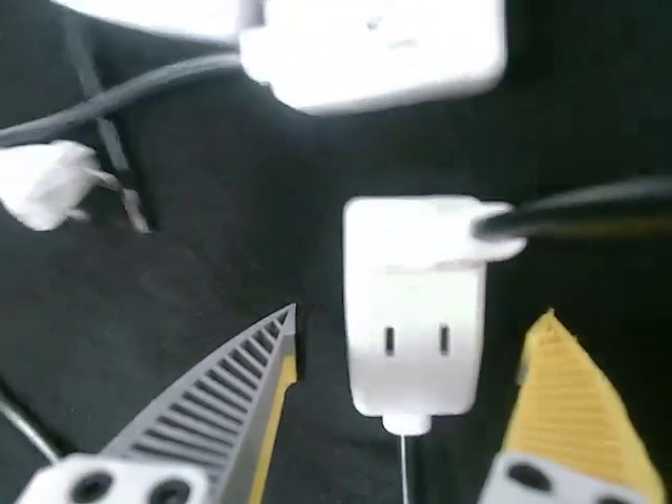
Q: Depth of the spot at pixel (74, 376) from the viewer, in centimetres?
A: about 12.4 cm
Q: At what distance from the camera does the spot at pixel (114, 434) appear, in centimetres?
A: about 12.3 cm
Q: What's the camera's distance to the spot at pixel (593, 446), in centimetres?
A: about 8.0 cm
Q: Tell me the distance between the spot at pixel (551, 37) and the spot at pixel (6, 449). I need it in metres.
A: about 0.172 m
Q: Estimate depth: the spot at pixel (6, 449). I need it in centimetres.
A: about 13.2 cm
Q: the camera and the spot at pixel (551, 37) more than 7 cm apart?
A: yes
